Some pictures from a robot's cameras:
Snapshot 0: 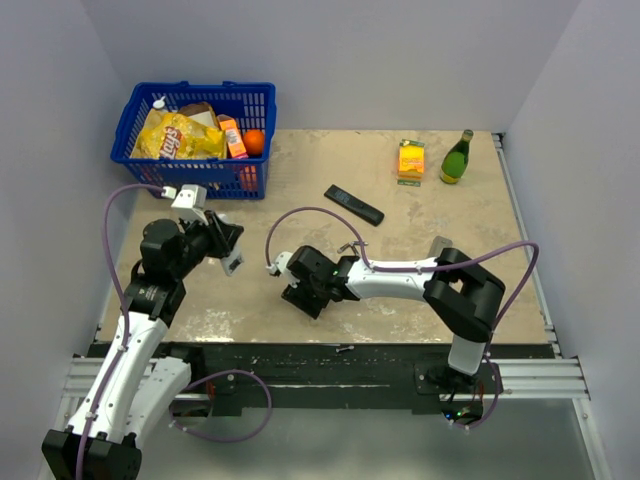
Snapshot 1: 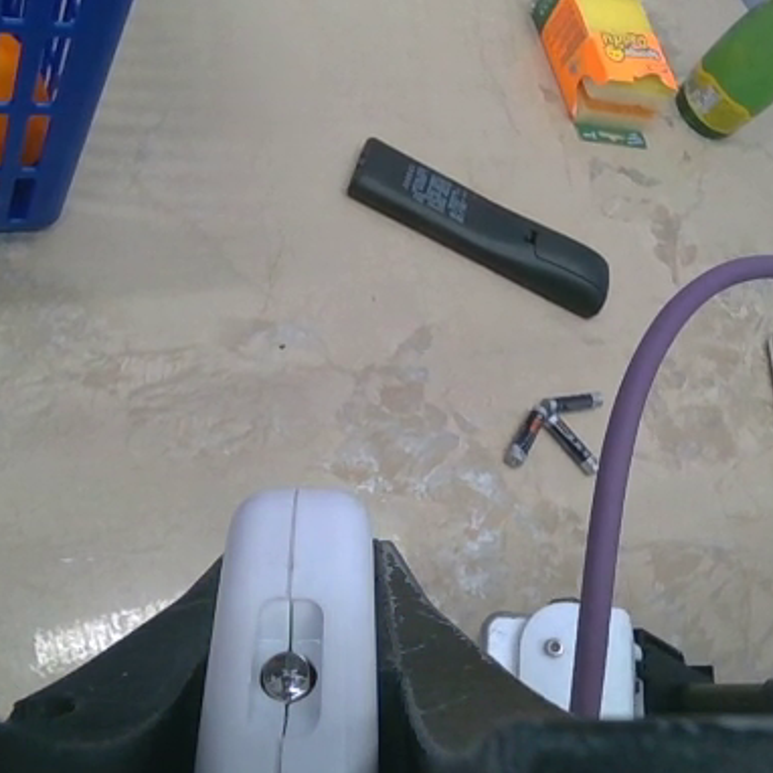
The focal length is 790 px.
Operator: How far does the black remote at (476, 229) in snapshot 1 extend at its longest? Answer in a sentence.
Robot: It measures roughly 7.0 in.
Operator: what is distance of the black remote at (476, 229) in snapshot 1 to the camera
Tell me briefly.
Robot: Somewhere near 19.4 in.
